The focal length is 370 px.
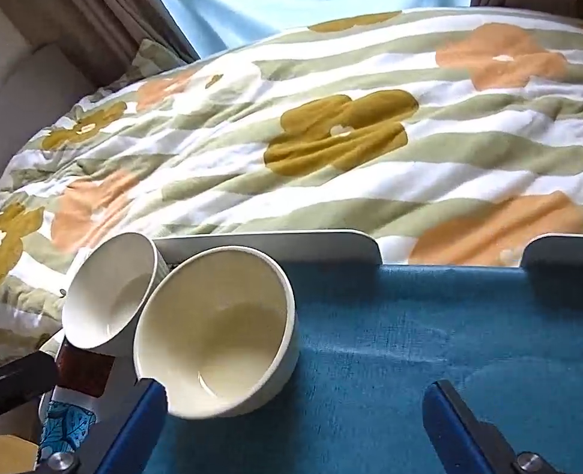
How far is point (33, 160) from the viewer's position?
94.5 cm

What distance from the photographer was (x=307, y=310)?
261 millimetres

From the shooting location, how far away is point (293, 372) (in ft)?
0.78

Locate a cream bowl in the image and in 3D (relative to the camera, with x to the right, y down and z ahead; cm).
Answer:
[217,329], at (-5.5, 6.7, 26.2)

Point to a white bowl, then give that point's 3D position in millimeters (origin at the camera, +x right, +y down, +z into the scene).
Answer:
(111, 290), at (-177, 48, 329)

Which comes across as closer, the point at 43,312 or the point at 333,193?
the point at 333,193

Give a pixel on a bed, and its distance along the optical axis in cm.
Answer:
(412, 129), 59.2 cm

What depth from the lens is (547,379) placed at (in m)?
0.17

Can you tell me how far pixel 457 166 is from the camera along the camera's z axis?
49.9 centimetres

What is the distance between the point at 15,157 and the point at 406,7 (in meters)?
1.42

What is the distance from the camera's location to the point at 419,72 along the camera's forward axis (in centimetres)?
68.4

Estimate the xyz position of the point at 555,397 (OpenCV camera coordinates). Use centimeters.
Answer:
(16.1, 9.0, 16.5)

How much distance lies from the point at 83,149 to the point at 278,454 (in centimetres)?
102.6

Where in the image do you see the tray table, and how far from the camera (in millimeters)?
[562, 358], 176 millimeters

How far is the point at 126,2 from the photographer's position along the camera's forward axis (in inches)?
44.77

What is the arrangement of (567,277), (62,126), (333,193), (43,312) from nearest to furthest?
(567,277)
(333,193)
(43,312)
(62,126)

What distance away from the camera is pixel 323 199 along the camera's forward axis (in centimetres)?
54.3

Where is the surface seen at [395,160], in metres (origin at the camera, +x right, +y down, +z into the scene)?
(0.157, -0.119, 0.543)

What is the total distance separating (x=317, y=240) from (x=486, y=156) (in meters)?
0.38

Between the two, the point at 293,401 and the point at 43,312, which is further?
the point at 43,312

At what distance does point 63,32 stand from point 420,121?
149.5 centimetres
